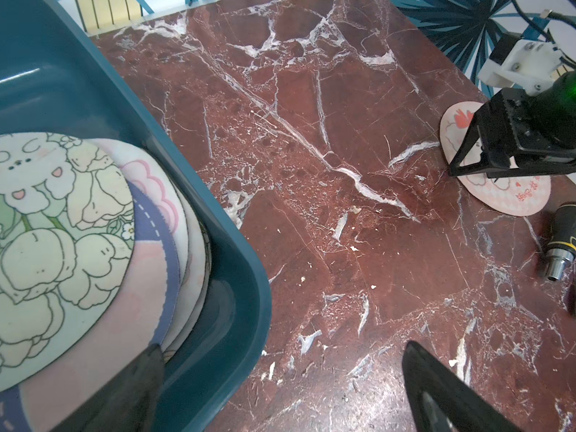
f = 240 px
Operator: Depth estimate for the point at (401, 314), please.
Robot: 9.8in
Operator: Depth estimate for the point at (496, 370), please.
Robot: 9.9in
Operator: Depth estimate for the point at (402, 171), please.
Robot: 12.3in
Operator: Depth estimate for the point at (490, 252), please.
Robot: 11.7in
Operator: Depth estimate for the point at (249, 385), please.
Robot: 7.9in
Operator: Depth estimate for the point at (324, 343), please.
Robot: 8.8in
